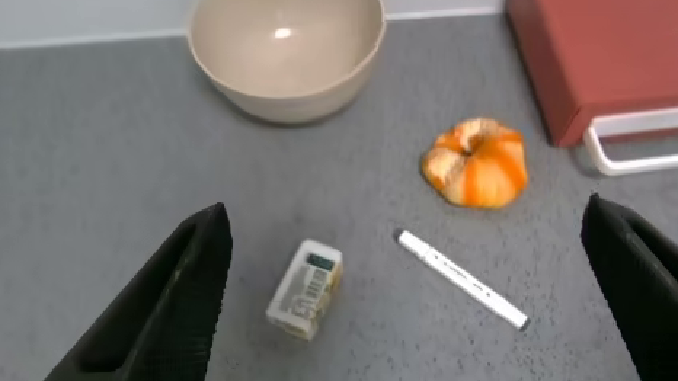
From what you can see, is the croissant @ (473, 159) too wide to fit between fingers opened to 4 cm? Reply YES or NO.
YES
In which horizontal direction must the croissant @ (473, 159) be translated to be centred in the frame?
left
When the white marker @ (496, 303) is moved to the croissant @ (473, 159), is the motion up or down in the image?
up
